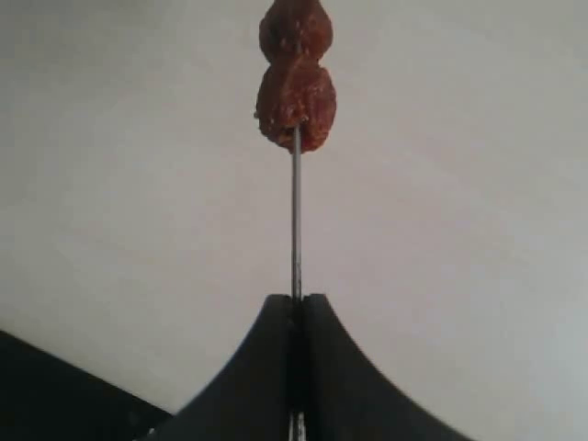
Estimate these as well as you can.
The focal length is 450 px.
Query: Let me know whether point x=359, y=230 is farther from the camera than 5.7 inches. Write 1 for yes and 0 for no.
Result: 1
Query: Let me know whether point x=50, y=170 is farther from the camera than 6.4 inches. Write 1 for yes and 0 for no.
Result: 1
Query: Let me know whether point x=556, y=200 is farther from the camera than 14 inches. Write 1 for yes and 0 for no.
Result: 0
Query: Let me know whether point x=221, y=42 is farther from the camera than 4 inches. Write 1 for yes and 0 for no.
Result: 1
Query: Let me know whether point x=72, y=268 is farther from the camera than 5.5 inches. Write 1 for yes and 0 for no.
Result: 1
